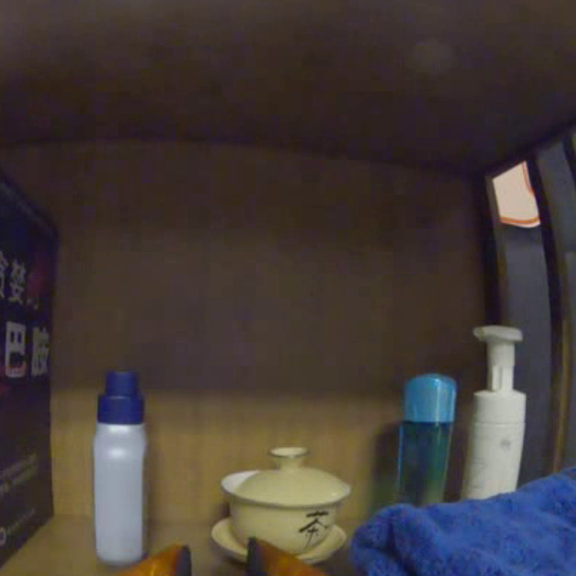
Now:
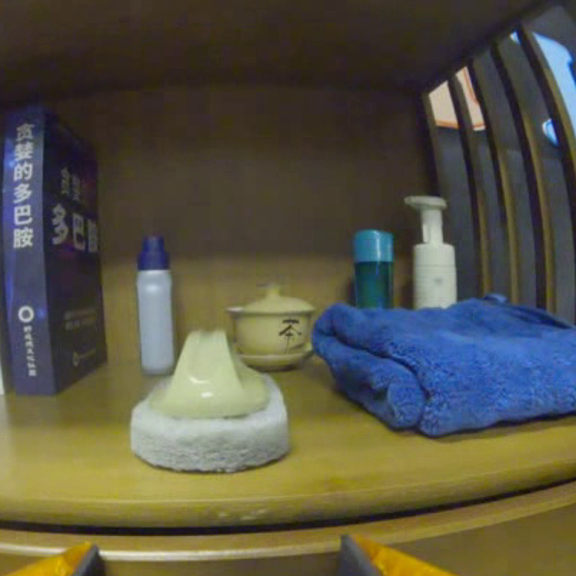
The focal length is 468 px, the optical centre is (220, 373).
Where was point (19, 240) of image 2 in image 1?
out of view
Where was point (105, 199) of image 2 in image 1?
[63, 294]
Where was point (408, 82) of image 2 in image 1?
[471, 161]
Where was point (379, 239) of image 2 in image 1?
[440, 389]
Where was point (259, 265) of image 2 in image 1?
[265, 405]
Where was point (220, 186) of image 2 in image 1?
[221, 288]
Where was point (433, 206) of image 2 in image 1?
[507, 340]
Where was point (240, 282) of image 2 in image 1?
[238, 429]
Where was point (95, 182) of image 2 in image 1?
[50, 268]
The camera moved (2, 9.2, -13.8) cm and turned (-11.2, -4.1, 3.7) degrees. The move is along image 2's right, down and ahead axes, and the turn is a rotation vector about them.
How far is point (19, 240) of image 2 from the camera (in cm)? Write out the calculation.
In image 1: out of view, so can't triangulate
Estimated depth ≈ 34.4 cm
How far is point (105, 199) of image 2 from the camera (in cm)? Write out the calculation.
In image 1: (63, 294)
Lens distortion: too large to triangulate
Estimated depth ≈ 50.4 cm
